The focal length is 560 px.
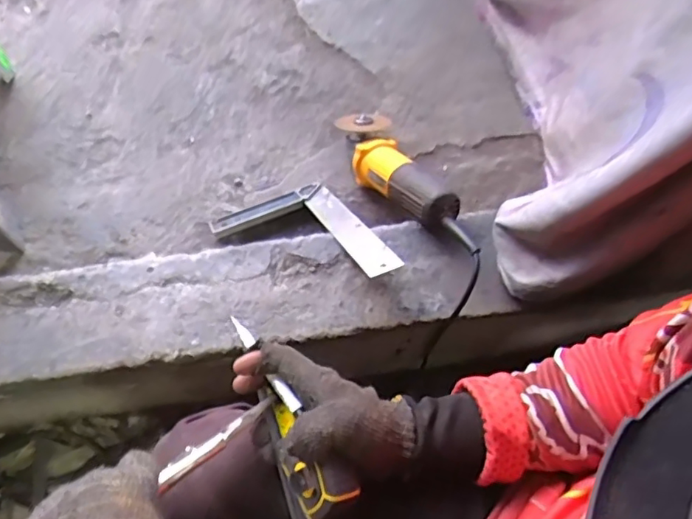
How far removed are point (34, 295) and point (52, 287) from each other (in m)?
0.03

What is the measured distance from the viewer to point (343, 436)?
1.352ft

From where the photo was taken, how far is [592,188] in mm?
486

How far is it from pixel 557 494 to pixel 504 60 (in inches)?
29.62

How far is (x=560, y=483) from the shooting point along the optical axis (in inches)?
18.27

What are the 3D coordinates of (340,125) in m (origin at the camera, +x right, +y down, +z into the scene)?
(-0.010, -0.206, 0.883)

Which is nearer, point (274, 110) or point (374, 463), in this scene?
point (374, 463)

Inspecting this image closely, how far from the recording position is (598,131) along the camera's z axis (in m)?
0.74

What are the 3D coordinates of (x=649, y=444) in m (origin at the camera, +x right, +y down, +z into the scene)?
(0.093, 0.057, 0.180)

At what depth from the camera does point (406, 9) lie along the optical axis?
1.04 metres

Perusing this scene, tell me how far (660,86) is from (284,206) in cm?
48.4

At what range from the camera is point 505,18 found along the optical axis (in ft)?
3.27

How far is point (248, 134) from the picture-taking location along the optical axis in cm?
93.9

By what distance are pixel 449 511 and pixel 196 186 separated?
0.63 meters

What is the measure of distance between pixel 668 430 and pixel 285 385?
34.4cm

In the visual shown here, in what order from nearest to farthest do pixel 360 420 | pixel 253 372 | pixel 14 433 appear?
pixel 360 420, pixel 253 372, pixel 14 433

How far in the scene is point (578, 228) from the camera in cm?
56.3

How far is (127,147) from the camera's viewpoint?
3.020 feet

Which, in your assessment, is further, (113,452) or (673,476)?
(113,452)

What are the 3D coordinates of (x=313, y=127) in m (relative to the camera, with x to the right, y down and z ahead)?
(-0.056, -0.218, 0.944)

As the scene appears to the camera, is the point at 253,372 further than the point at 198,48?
No

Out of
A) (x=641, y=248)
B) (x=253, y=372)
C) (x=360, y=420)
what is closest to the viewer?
(x=360, y=420)

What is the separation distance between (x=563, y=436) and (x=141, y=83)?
0.86 m
